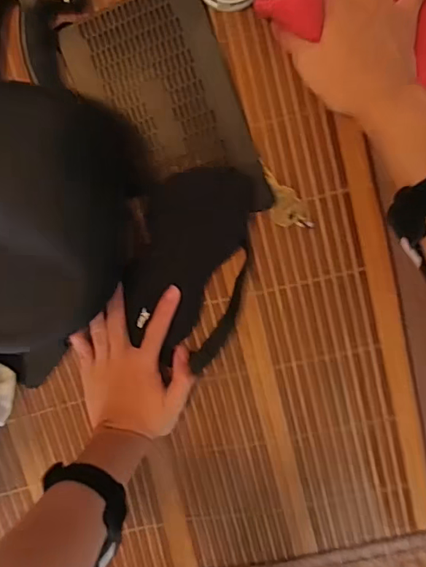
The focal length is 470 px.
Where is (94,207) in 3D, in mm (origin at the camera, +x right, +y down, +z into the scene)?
(-100, -65, 386)

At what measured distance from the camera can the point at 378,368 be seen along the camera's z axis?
460 millimetres

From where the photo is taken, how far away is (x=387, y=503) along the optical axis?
50.1cm

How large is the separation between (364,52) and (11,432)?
469 millimetres

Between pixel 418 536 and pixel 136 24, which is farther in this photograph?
pixel 418 536

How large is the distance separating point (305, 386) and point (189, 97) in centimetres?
28.9

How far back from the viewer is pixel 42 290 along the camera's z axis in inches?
14.63

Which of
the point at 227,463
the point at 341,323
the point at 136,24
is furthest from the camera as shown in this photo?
the point at 227,463

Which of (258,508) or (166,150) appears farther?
(258,508)

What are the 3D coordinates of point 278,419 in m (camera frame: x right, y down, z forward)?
(0.062, 0.128, 0.478)

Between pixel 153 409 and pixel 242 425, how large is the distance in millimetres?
90

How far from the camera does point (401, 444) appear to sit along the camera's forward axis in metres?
0.483

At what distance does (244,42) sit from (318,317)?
255 millimetres

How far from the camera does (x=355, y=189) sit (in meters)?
0.415

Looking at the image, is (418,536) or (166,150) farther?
(418,536)

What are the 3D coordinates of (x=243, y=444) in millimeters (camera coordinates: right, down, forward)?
(29, 155, 489)

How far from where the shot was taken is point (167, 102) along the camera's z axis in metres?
0.391

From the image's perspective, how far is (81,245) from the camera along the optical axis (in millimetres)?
380

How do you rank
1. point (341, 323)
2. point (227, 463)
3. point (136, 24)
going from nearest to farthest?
point (136, 24) < point (341, 323) < point (227, 463)

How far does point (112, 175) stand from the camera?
0.393 metres

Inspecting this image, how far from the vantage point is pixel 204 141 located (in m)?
0.399

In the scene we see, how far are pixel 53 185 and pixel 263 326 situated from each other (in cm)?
22.7

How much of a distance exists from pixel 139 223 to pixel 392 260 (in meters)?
0.230
